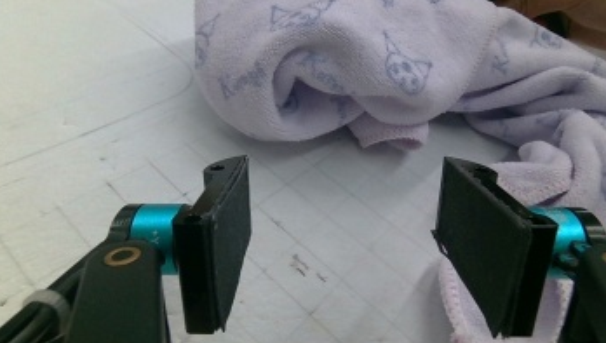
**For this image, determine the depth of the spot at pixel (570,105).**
I'd estimate 21.2 cm.

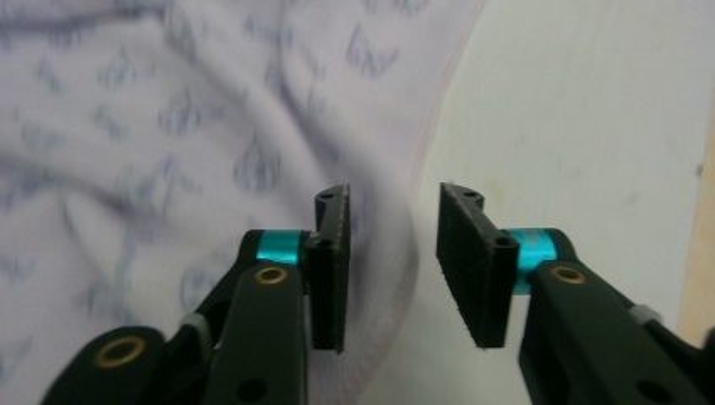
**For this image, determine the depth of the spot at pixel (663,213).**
I'd estimate 14.7 cm.

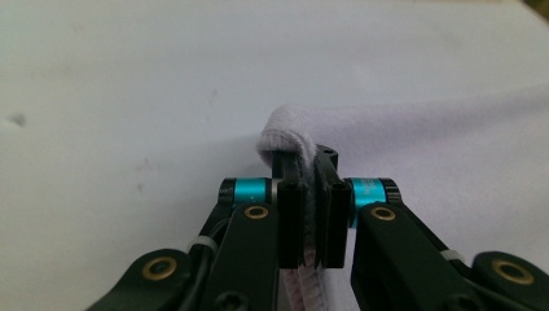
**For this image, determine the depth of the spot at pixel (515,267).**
I'd estimate 5.5 cm.

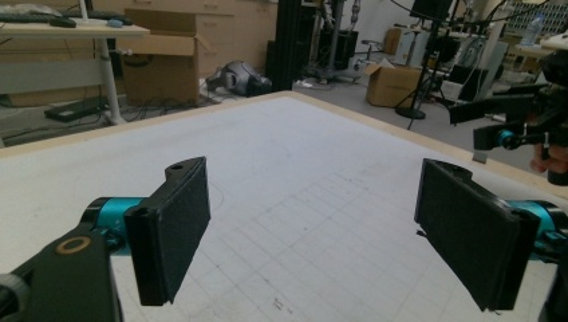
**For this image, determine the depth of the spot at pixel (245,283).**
I'd estimate 21.6 cm.

